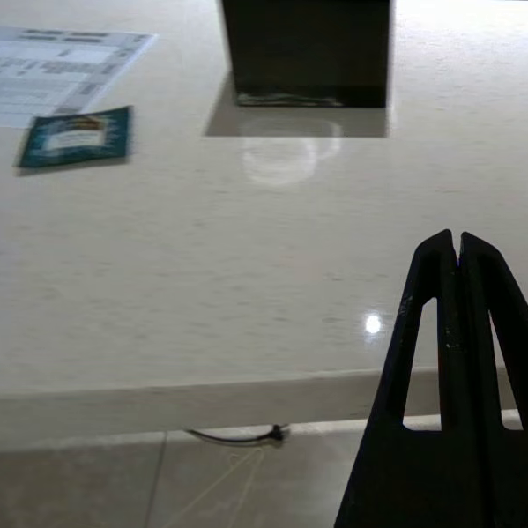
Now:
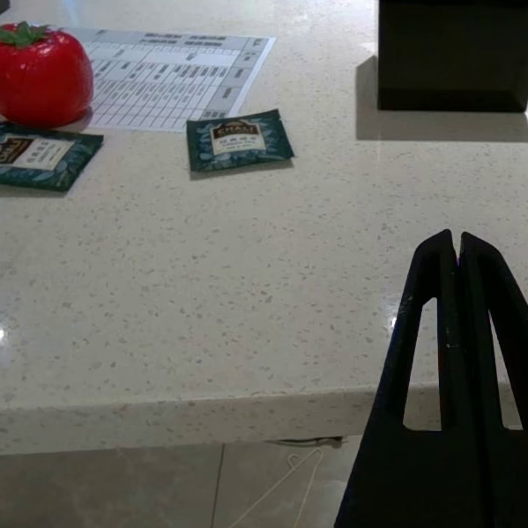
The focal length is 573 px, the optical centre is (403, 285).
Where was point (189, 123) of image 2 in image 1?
[37, 120]
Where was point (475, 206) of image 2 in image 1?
[303, 202]
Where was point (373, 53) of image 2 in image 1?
hidden
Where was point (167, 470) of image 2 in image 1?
[104, 470]
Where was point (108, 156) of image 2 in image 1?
out of view
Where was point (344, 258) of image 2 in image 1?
[145, 255]
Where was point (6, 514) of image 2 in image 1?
out of view
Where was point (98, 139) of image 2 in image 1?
out of view
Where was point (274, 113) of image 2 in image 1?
[127, 109]
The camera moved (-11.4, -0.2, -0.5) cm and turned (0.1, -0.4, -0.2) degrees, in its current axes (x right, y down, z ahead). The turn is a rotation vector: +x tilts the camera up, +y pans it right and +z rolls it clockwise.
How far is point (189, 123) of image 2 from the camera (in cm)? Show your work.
Match in image 1: (37, 120)
Lens distortion: small
With the camera's turn undone = (37, 120) rotated by (-0.1, 0.4, 0.2) degrees = (43, 121)
Disparity in x = 43 - 189 = -146 px
Pixels from centre = 43 - 403 = -360 px
Depth = (focal length × move right - pixels from centre × move ahead) / disparity = (573 × (-11.4) - (-360) × (-0.5)) / (-146) = (-6532.2 - 180) / (-146) = -6712.2 / (-146) = 46.0 cm
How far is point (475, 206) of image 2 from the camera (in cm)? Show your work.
Match in image 1: (303, 202)
Lens distortion: small
With the camera's turn undone = (303, 202) rotated by (-0.1, 0.4, 0.2) degrees = (307, 203)
Disparity in x = 307 - 475 = -168 px
Pixels from centre = 307 - 403 = -96 px
Depth = (focal length × move right - pixels from centre × move ahead) / disparity = (573 × (-11.4) - (-96) × (-0.5)) / (-168) = (-6532.2 - 48) / (-168) = -6580.2 / (-168) = 39.2 cm
